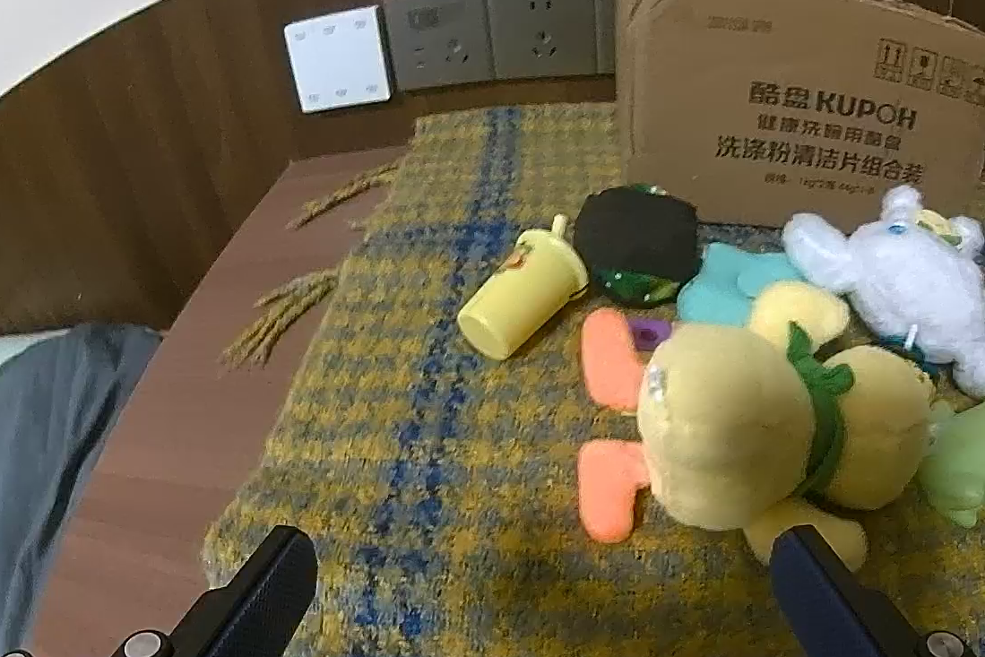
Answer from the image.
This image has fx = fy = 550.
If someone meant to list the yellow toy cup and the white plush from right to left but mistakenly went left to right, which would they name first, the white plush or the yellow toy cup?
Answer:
the yellow toy cup
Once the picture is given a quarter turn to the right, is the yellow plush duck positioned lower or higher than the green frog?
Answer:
higher
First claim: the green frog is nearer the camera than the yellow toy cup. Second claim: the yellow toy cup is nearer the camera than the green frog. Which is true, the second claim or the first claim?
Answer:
the first claim
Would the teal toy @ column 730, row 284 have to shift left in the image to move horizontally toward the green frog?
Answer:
no
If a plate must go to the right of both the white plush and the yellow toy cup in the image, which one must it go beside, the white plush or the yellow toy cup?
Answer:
the white plush
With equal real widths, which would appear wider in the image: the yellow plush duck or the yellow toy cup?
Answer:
the yellow plush duck
